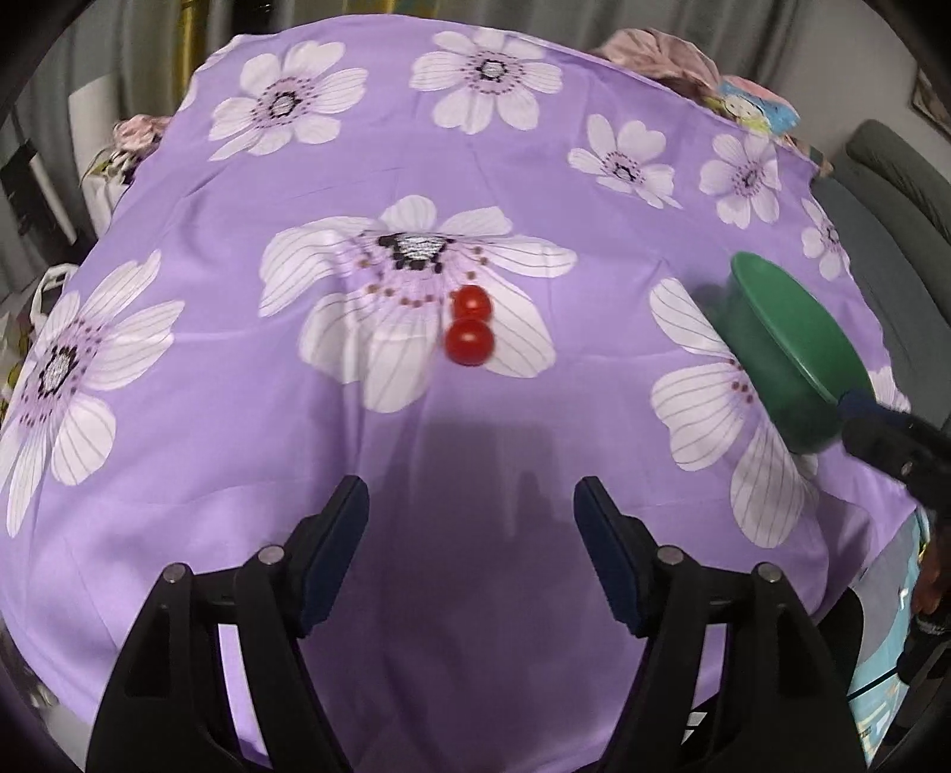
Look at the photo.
[request] What's the range from the camera to the red cherry tomato at pixel x=470, y=342, in mm? Roughly is fine.
[reply] 200 millimetres from the camera.
[request] What gripper opening do I need for the red cherry tomato at pixel x=470, y=342, in mm? Roughly is fine.
[reply] That'd be about 28 millimetres.
[request] Please tell me the depth of the purple flowered cloth at pixel x=245, y=345 as seen from the camera. (Unit: mm) Roughly is fine.
[reply] 184 millimetres, roughly.
